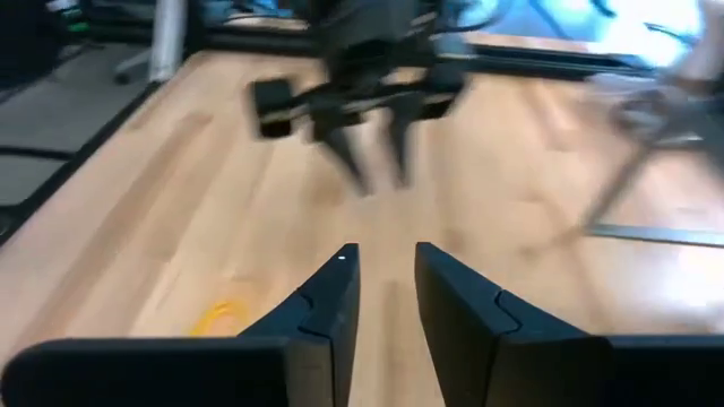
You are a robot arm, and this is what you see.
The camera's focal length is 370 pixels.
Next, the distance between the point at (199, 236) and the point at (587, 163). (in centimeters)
43.2

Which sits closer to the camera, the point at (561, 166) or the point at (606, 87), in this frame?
point at (561, 166)

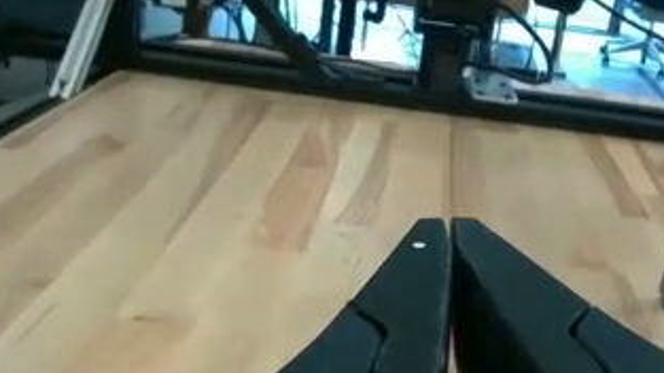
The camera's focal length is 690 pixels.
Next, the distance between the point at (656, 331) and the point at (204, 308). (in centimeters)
27.6

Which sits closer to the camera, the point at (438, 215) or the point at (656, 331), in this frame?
point at (656, 331)

